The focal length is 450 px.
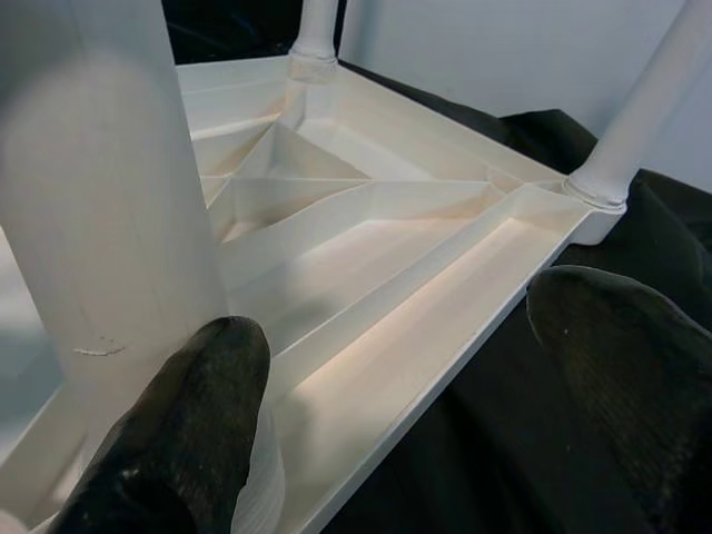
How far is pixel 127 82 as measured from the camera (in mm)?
69

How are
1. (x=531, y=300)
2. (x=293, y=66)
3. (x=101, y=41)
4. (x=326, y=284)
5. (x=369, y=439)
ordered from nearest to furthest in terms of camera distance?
(x=101, y=41) < (x=531, y=300) < (x=369, y=439) < (x=326, y=284) < (x=293, y=66)

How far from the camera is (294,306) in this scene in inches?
8.73

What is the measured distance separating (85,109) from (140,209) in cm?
1.8

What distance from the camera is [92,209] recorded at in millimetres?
75

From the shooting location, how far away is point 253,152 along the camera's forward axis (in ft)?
1.00

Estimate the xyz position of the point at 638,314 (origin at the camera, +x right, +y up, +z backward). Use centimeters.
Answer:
(4.6, -0.9, -7.4)

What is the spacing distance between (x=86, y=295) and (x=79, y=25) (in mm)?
45

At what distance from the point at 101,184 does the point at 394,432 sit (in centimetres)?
13.9

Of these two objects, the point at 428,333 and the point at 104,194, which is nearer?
the point at 104,194

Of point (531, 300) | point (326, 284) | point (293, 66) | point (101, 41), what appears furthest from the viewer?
point (293, 66)

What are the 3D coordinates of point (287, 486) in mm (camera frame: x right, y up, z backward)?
(-22, -71, -141)

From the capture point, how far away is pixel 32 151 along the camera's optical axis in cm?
6.8

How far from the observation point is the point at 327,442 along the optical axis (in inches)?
6.36

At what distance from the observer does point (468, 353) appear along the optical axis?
0.21 m

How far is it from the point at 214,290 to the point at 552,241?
0.26 metres

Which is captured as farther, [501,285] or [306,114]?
[306,114]

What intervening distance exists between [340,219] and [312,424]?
13.9 centimetres

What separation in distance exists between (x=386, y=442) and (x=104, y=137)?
140 mm

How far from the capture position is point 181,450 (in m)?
0.06

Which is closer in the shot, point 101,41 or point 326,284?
point 101,41

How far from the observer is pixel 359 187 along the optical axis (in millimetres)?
284

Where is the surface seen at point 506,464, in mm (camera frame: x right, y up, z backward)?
(64, -87, -192)
